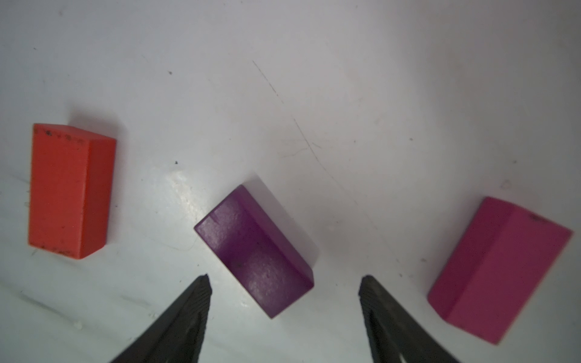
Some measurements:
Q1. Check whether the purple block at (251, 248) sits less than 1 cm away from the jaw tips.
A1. No.

